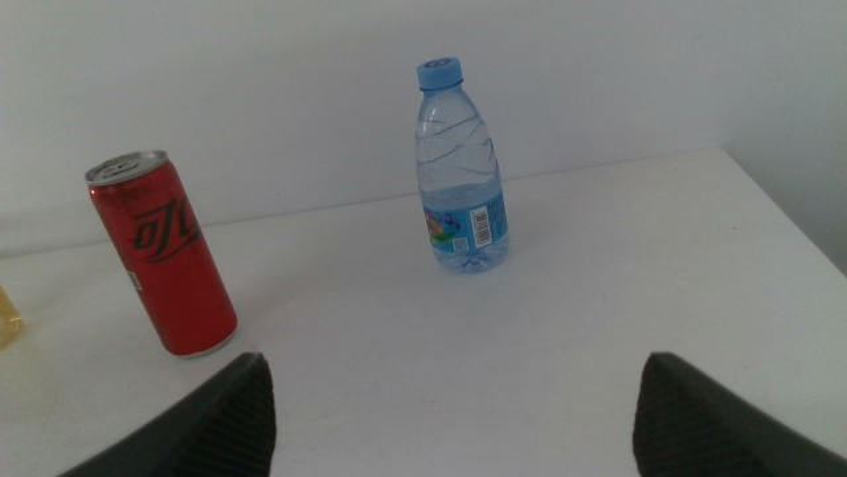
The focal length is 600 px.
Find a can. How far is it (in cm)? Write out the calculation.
Position in the image: (163, 252)
Endpoints: (120, 155), (207, 351)
Apparent size = sqrt((207 - 120)^2 + (351 - 155)^2) = 214 px
Actual size ≈ 15.6 cm
Distance from the camera = focal length * actual size / apparent size = 600 * 15.6 / 214 = 43.7 cm
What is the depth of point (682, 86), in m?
0.581
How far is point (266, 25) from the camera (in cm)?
57.2
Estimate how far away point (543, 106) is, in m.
0.597
